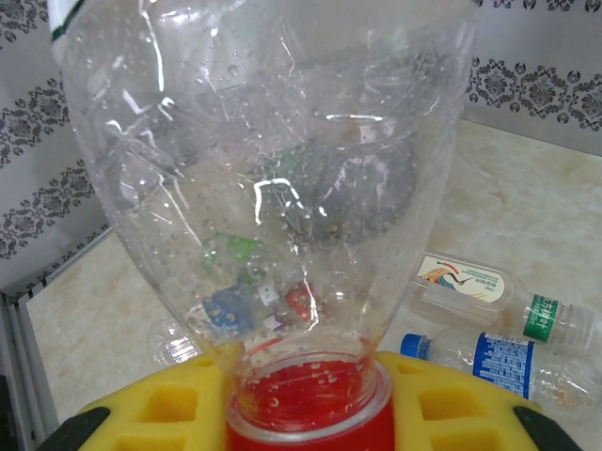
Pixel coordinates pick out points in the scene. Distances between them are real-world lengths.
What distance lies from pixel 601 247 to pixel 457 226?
14.4cm

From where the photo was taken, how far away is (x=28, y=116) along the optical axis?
615mm

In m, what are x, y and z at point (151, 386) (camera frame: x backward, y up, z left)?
(-0.072, -0.031, 0.029)

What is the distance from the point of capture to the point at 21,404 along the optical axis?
1.668ft

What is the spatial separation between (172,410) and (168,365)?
446mm

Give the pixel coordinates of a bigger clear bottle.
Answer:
(273, 189)

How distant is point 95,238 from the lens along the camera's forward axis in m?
0.73

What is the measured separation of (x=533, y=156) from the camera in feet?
1.59

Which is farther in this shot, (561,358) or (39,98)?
(39,98)

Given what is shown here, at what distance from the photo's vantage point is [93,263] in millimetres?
654

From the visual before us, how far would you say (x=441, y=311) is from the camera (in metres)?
0.39

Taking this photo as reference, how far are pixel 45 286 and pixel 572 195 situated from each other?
0.85 metres

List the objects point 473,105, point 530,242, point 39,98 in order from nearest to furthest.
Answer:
point 530,242 < point 473,105 < point 39,98

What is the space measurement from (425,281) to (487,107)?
0.31m

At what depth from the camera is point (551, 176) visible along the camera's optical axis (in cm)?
45.9

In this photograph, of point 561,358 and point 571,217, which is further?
point 571,217

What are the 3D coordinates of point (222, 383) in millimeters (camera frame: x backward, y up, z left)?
(-75, -31, 16)

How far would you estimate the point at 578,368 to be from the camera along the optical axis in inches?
11.11
